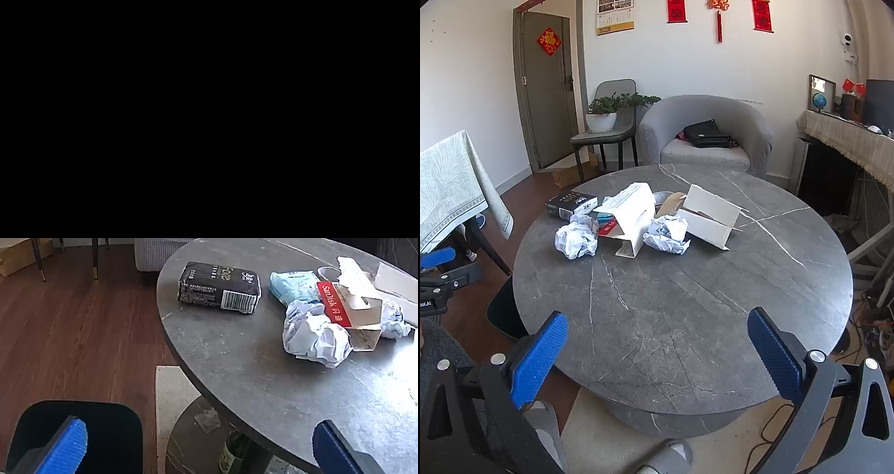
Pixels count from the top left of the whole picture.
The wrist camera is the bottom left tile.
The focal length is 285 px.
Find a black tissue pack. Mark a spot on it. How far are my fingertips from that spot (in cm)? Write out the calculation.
Where the fingertips would meet: pixel (197, 414), depth ~ 13.1 cm
Black tissue pack: pixel (219, 288), depth ~ 24.8 cm
Ahead = object depth - fingertip depth = 24.8 - 13.1 = 11.7 cm
Right of the fingertips ~ 2.0 cm
Down from the fingertips ~ -8.0 cm
Total distance = sqrt(ahead**2 + right**2 + down**2) = sqrt(11.7**2 + 2.0**2 + (-8.0)**2) = 14.3 cm
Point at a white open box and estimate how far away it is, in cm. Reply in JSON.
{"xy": [404, 297], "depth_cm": 26.5}
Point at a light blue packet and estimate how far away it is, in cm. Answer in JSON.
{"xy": [293, 286], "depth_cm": 27.1}
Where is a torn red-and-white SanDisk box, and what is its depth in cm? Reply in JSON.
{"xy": [353, 307], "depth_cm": 23.3}
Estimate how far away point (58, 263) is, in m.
1.478
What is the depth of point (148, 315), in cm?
113.7
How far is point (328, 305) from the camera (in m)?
0.247
